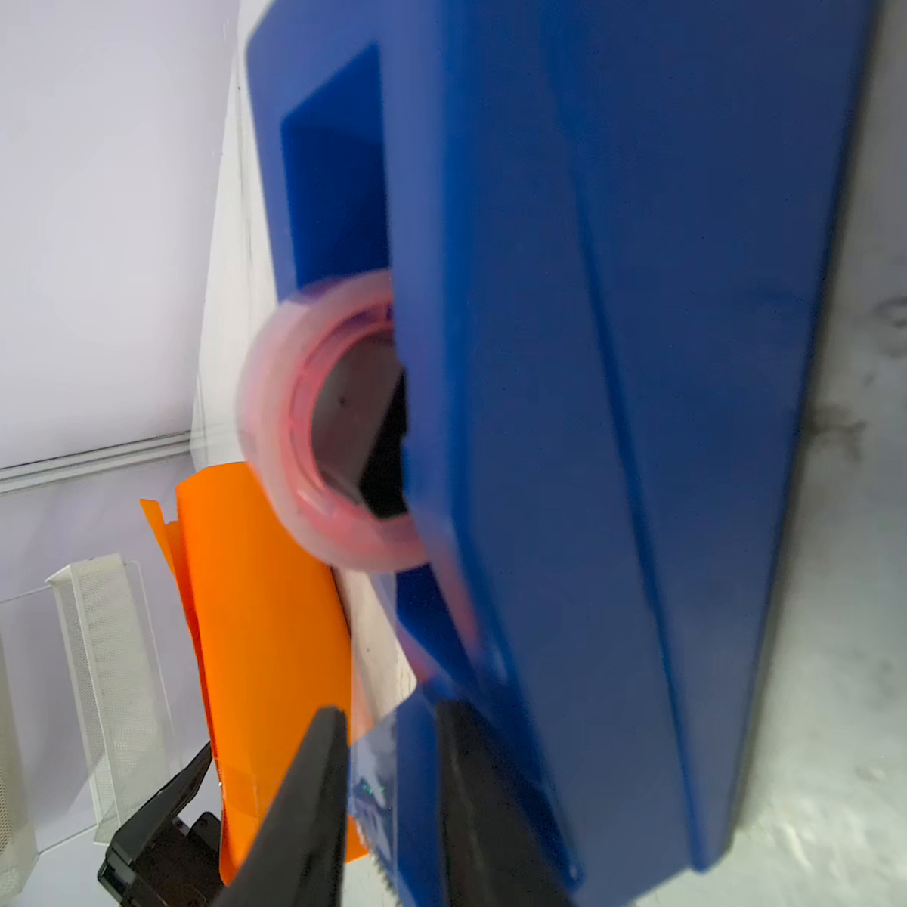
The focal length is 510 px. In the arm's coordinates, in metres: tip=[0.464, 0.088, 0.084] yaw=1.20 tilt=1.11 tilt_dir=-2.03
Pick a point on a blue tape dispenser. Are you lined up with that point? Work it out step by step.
Blue tape dispenser: at (610, 394)
Going straight down, the gripper lands at: (423, 710)
Error right in the image ≈ 0.023 m
Error up in the image ≈ 0.065 m
Image right, in the arm's axes = (cos(yaw), sin(yaw)) = (cos(1.20), sin(1.20)) = (0.362, 0.932)
Image up, in the arm's axes = (-sin(yaw), cos(yaw)) = (-0.932, 0.362)
Move = error right × image right + error up × image up = 0.023 × (0.362, 0.932) + 0.065 × (-0.932, 0.362) = (-0.052, 0.045) m
Target = tip + move = (0.464, 0.088) + (-0.052, 0.045) = (0.412, 0.133) m
Length of the move = √((-0.052)² + 0.045²) = 0.069 m
Lined up (within 0.02 m)? 0.069 ≥ 0.02, so no
